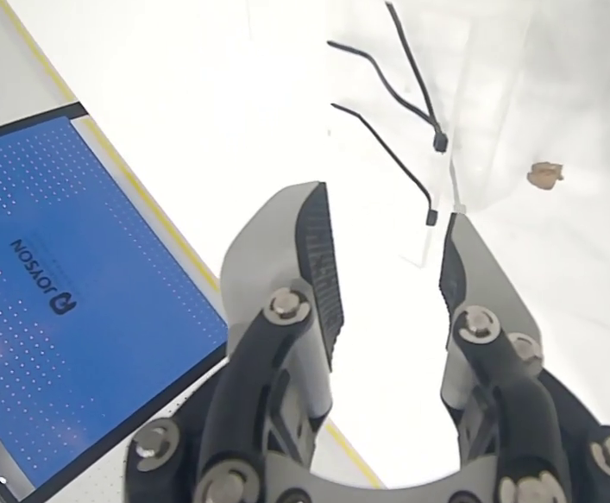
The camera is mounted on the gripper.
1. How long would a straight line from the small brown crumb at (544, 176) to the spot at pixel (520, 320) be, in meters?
Looks like 0.084 meters.
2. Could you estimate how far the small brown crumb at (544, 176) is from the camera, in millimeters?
Around 142 millimeters.
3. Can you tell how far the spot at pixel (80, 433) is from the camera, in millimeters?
The depth is 1666 millimeters.
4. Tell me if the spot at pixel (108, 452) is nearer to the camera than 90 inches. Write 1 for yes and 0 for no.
1
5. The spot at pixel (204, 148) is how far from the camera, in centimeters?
Estimated at 32.0 centimeters.
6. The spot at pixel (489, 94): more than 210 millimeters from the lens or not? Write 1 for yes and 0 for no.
0
